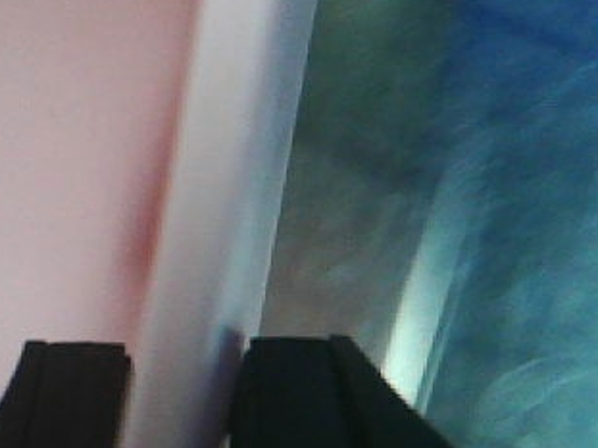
**Question:** Please identify which of the surface at [335, 358] and the surface at [402, 222] is nearest the camera.
**Answer:** the surface at [335, 358]

**Question:** The surface at [37, 250] is less than 0.3m from camera, true?
**Answer:** yes

**Question:** The surface at [229, 166] and the surface at [375, 135]: which of them is farther from the lens?
**Answer:** the surface at [375, 135]

**Question:** What's nearer the camera in this picture, the surface at [293, 297] or the surface at [199, 354]?
**Answer:** the surface at [199, 354]

**Question:** How far is the surface at [199, 354] away from the surface at [229, 166] (metres)?
**Answer:** 0.019m

**Question:** How far off is the surface at [375, 135] from the surface at [335, 358] (metres)?
**Answer:** 0.144m

